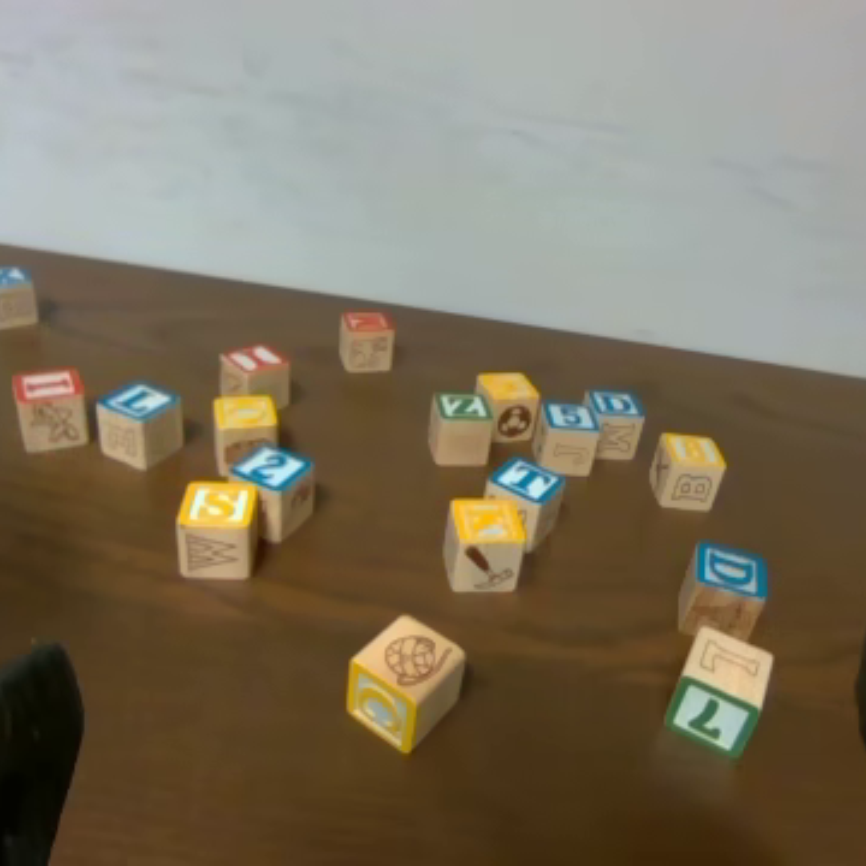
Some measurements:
Operator: What's the minimum gripper opening that fits around the skewed yellow cube at pixel (215, 528) (meters)?
Robot: 0.031
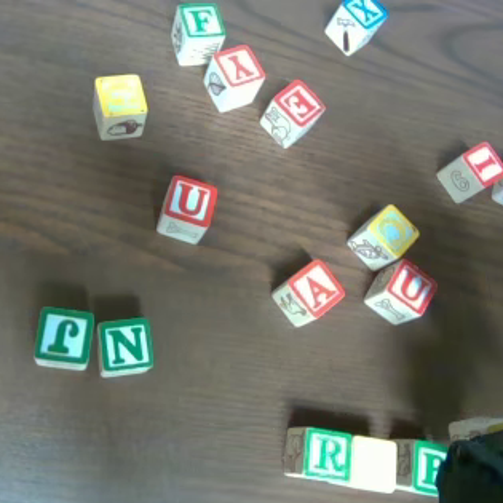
Operator: What's the minimum gripper opening that fits around the red-lettered cube at pixel (312, 293) (meters)?
Robot: 0.038
